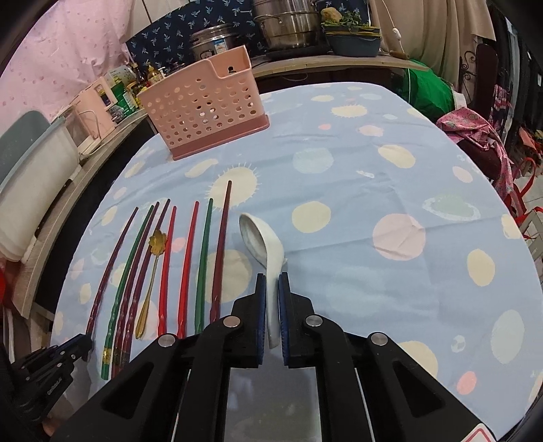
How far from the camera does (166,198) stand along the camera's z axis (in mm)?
268

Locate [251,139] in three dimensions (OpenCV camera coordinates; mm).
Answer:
(-32, -134, 298)

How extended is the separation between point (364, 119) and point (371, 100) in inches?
4.24

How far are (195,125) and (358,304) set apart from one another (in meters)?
0.332

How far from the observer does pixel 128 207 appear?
29.1cm

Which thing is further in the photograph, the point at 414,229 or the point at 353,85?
the point at 353,85

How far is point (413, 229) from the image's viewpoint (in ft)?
0.489

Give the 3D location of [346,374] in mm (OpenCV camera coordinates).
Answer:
(20, 40, 45)

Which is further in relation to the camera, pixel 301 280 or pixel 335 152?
pixel 335 152

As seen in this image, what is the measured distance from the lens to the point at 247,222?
6.59 inches

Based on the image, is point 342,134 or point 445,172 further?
point 342,134

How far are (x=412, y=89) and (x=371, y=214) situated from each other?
3.026ft

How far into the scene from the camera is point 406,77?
0.599 m

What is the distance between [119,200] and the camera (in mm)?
318

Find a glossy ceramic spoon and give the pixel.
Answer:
[263, 245]

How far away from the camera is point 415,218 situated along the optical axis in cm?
15.4

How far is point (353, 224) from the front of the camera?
0.168 m

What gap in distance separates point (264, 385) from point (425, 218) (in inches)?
7.30
